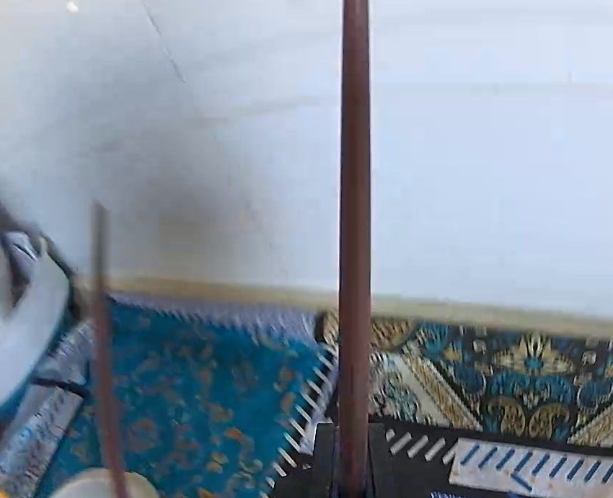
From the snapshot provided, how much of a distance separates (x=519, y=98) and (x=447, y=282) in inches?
4.37

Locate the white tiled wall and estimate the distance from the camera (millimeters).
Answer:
(572,156), 150 millimeters

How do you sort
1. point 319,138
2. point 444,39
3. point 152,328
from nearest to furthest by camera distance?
point 444,39
point 319,138
point 152,328

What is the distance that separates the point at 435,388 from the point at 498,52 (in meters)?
0.195

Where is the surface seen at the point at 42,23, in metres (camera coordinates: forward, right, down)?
(0.202, -0.152, -0.138)

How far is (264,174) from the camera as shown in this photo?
230 millimetres

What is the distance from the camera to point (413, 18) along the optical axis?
0.468ft

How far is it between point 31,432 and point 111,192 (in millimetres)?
257

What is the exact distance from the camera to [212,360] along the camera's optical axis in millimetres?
334

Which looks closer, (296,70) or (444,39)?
(444,39)

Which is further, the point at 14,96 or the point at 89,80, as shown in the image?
the point at 14,96

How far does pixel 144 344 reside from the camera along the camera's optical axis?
378 millimetres

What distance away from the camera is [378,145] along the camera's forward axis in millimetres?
189

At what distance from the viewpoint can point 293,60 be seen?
17.5 cm

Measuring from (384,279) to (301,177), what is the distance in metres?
0.075

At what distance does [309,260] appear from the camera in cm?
26.4

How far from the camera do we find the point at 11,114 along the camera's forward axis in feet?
0.902

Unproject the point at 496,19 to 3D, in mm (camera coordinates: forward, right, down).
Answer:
(129, 62, -82)

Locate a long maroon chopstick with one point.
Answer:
[355,199]
